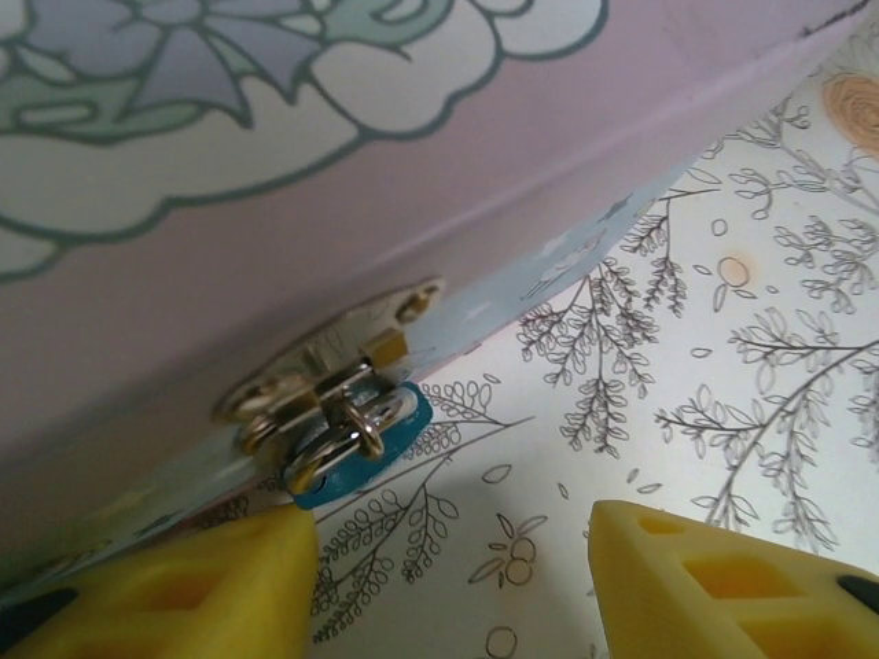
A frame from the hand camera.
the padlock near (355, 441) z distance from camera: 76 mm.
the padlock near (355, 441) horizontal side vs hand: Left.
vertical fingertip jog to the padlock near (355, 441) in wrist frame: Up 24 mm.
